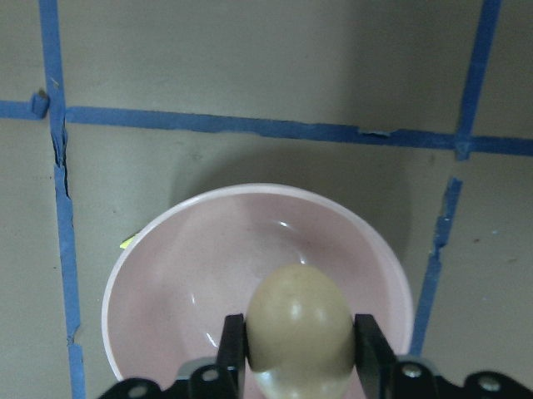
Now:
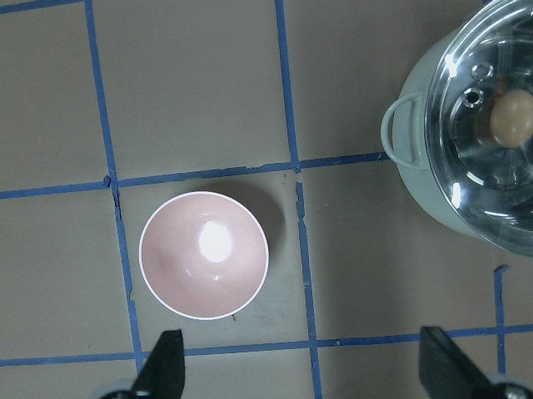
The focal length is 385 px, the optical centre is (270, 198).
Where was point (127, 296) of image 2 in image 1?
[70, 338]
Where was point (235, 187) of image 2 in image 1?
[323, 165]
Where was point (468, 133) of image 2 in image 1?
out of view
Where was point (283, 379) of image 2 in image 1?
out of view
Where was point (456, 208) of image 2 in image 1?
out of view
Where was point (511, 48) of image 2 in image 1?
out of view
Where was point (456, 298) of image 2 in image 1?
out of view
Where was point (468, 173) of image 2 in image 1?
out of view
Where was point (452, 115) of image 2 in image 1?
out of view
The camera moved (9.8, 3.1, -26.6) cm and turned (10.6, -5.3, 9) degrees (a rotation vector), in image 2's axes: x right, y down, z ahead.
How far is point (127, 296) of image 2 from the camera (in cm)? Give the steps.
In image 1: (70, 338)
Lens distortion: small
Without the rotation = (70, 338) rotated by (-10.6, 5.3, -9) degrees = (127, 447)
Disparity in y = 447 − 296 = 151 px
Pixels from centre = 447 − 198 = 249 px
Depth = (focal length × move down − pixels from centre × move ahead) ÷ disparity = (385 × 3.1 − 249 × (-26.6)) ÷ 151 = (1193.5 − (-6623.4)) ÷ 151 = 7816.9 ÷ 151 = 51.8 cm
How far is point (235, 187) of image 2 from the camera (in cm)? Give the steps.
In image 1: (323, 165)
Lens distortion: small
Without the rotation = (323, 165) rotated by (-10.6, 5.3, -9) degrees = (359, 225)
Disparity in x = 359 − 235 = 124 px
Pixels from centre = 359 − 270 = 89 px
Depth = (focal length × move right − pixels from centre × move ahead) ÷ disparity = (385 × 9.8 − 89 × (-26.6)) ÷ 124 = (3773 − (-2367.4)) ÷ 124 = 6140.4 ÷ 124 = 49.5 cm
